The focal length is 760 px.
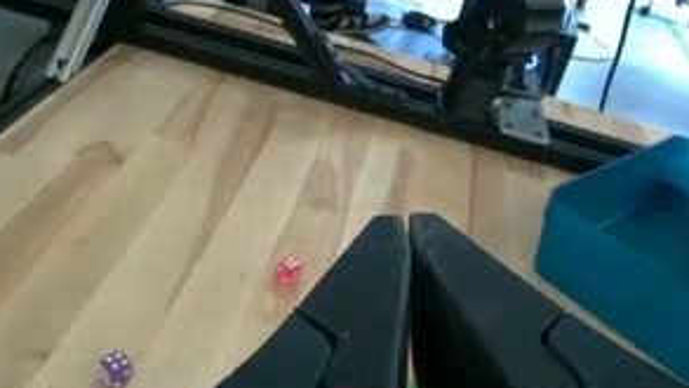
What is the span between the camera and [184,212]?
0.559 m

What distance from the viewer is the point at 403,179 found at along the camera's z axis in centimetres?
67.4

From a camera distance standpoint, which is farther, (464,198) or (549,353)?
(464,198)

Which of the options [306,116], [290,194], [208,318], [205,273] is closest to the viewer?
[208,318]

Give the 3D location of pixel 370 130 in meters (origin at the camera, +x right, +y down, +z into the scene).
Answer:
(0.025, -0.062, 0.739)

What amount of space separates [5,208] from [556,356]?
1.666 feet

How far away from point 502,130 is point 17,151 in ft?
1.447

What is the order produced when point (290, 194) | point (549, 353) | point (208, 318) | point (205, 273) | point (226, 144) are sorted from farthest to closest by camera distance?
point (226, 144), point (290, 194), point (205, 273), point (208, 318), point (549, 353)

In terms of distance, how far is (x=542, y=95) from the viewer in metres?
0.822

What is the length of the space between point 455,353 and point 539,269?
530 mm

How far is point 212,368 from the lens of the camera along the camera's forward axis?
0.443m

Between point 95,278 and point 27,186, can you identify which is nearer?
point 95,278

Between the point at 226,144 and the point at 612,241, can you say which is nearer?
the point at 612,241

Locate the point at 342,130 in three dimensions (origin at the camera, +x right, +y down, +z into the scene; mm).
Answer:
(-2, -61, 726)

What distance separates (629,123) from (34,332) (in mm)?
691

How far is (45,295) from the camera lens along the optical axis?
18.04 inches

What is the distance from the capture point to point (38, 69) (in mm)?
681

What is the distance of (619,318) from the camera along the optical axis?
551 millimetres

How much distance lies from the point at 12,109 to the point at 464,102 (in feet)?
1.349

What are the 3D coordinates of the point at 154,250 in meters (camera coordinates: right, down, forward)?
(-0.127, 0.037, 0.516)

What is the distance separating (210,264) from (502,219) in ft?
0.864

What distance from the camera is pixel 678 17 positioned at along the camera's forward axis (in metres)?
4.519

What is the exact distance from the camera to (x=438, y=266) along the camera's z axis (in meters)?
0.089
